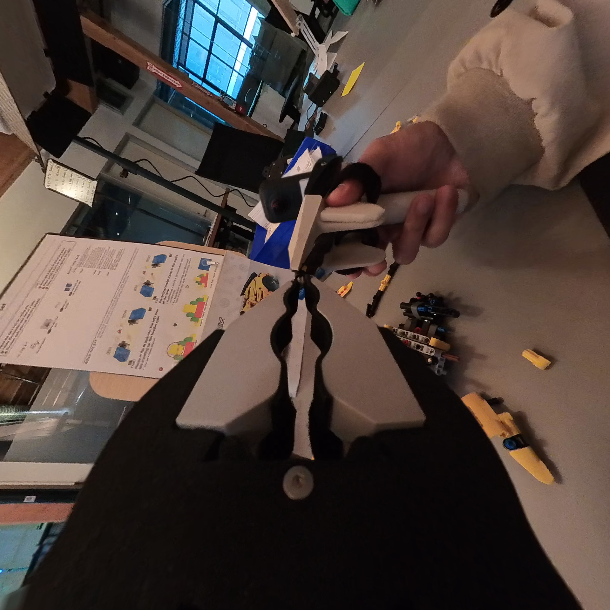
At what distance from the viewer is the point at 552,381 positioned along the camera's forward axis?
0.186m

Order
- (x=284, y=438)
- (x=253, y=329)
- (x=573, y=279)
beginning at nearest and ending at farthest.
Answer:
(x=253, y=329) < (x=573, y=279) < (x=284, y=438)

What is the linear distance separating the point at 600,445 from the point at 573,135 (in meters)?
0.214

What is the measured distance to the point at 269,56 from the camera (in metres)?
4.936

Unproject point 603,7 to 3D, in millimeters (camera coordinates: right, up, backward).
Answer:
(175, 174, -150)

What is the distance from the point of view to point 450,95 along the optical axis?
20.6 centimetres

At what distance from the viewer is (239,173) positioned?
54.68 inches

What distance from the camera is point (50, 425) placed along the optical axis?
9.160ft

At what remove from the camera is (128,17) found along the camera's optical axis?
157.44 inches

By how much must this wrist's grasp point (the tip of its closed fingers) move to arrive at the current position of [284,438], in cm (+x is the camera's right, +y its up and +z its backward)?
(-3.5, -24.2, -28.3)

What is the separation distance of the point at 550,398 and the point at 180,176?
5501mm

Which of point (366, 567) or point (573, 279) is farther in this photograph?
point (573, 279)

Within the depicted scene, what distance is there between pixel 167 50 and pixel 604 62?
672.6 centimetres

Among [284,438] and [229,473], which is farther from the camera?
[284,438]

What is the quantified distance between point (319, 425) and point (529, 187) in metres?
0.352

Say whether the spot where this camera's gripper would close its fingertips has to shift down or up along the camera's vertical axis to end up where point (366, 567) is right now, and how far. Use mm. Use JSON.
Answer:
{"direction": "down", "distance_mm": 55}

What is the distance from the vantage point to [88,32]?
3.168 meters

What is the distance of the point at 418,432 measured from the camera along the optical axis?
63mm

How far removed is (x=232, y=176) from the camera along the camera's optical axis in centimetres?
136.9

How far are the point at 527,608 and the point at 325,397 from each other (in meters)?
0.047

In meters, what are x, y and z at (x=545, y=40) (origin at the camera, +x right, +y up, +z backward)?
(0.151, 0.166, -0.161)

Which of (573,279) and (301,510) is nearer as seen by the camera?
(301,510)

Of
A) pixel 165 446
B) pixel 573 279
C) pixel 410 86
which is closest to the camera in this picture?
pixel 165 446

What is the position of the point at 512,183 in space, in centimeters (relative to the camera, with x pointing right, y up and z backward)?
(19.9, 11.7, -24.5)

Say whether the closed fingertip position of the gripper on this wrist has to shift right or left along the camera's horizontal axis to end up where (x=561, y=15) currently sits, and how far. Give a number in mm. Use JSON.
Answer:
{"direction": "right", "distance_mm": 156}

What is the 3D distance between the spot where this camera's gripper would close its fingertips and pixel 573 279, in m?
0.206

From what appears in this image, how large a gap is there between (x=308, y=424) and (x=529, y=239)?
1.133 feet
